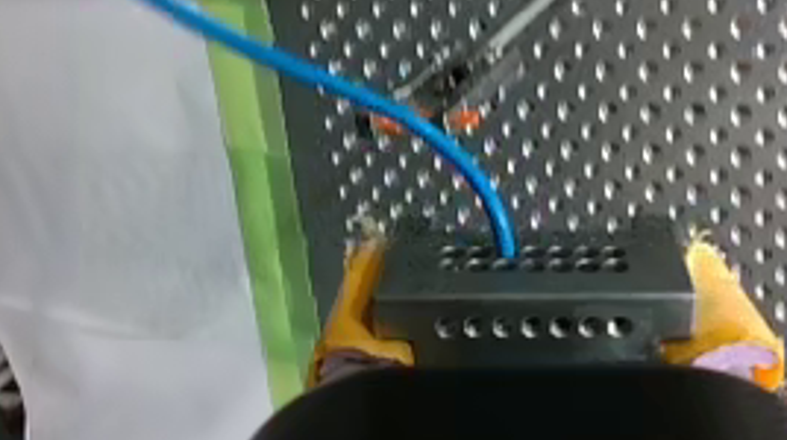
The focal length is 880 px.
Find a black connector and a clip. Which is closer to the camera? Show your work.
Black connector: at (538, 306), depth ≈ 11.2 cm
Clip: at (453, 83), depth ≈ 29.4 cm
Comparison: 11.2 < 29.4
Answer: black connector
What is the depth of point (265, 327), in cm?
54.3
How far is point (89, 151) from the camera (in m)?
0.538
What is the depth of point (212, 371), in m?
0.582
